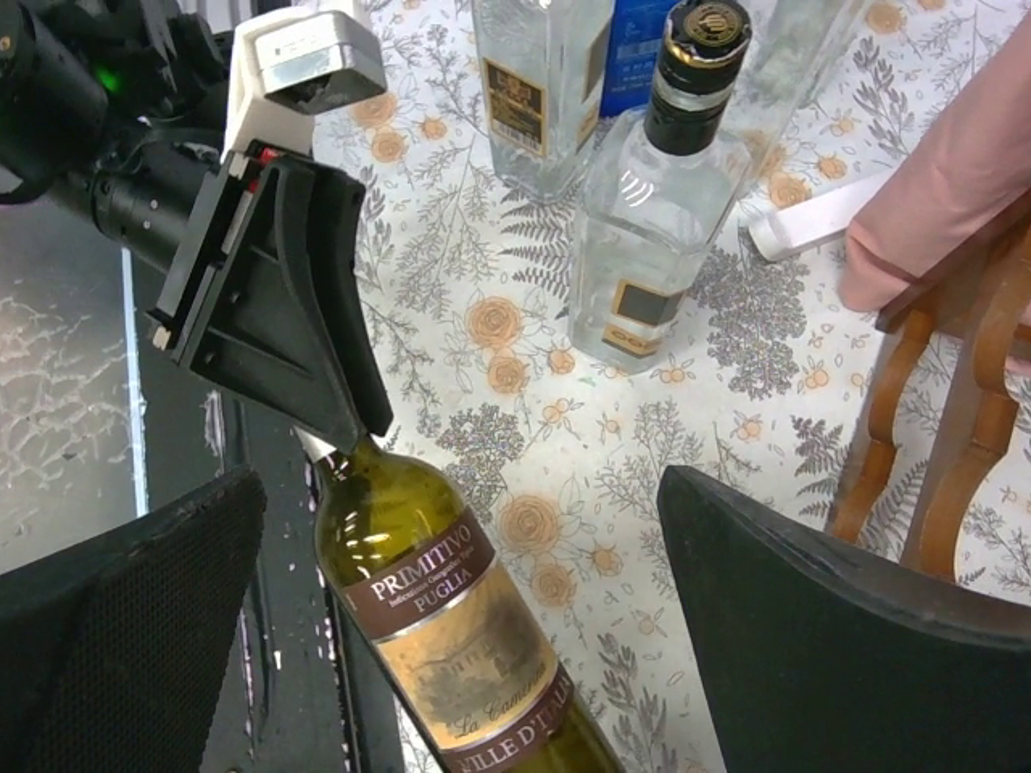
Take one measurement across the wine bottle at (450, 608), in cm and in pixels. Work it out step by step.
Real span ≈ 6.6 cm
Opposite edges: (375, 653), (507, 575)
Span in pixels = √((507 − 375)² + (653 − 575)²) = 153 px
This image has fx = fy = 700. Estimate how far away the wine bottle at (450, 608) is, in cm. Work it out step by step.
Distance from the camera = focal length × real span ÷ span in pixels = 700 × 6.6 ÷ 153 = 30.2 cm
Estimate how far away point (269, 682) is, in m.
0.456
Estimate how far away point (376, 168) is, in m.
0.556
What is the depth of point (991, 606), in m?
0.075
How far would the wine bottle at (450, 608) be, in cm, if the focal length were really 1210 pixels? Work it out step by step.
Distance from the camera = focal length × real span ÷ span in pixels = 1210 × 6.6 ÷ 153 = 52.2 cm
